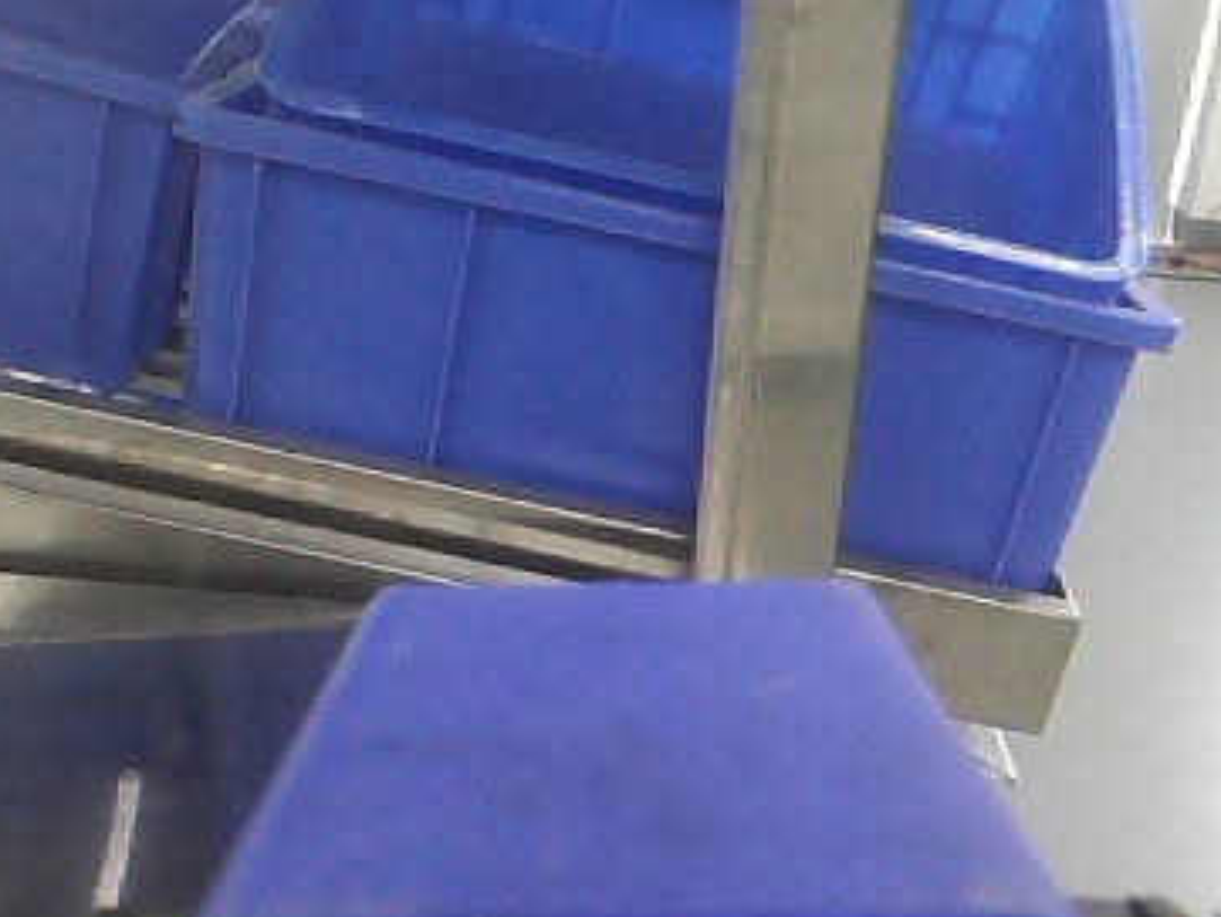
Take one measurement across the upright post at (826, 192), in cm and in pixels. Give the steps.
Actual size ≈ 6.2 cm
Endpoints: (728, 185), (880, 197)
Size in pixels = √((880 - 728)² + (197 - 185)²) = 152 px
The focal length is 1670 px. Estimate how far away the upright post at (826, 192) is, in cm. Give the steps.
Depth = focal length × actual size / size in pixels = 1670 × 6.2 / 152 = 68.1 cm
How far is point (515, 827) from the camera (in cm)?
8.4
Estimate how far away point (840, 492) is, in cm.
74.3
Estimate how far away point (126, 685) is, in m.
0.674
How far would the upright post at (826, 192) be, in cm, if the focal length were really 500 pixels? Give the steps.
Depth = focal length × actual size / size in pixels = 500 × 6.2 / 152 = 20.4 cm
